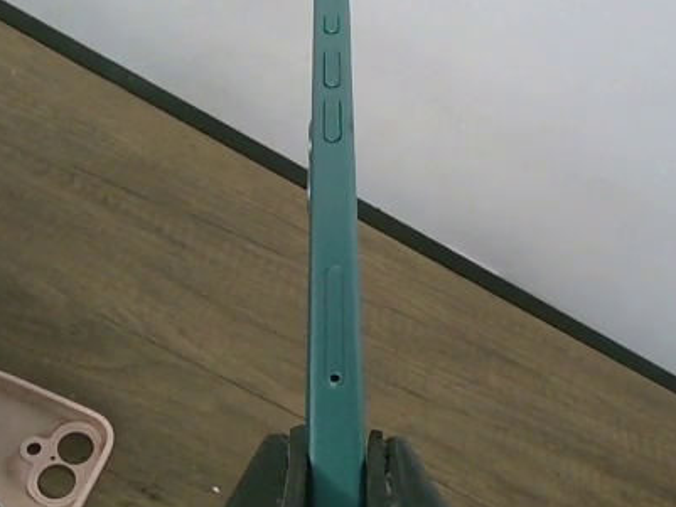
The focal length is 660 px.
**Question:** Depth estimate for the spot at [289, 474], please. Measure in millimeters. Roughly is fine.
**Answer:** 81 millimeters.

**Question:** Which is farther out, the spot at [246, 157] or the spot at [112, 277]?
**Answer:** The spot at [246, 157].

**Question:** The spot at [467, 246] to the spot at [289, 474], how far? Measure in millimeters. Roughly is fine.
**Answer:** 474 millimeters.

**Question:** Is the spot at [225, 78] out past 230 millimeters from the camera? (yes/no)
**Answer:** Yes.

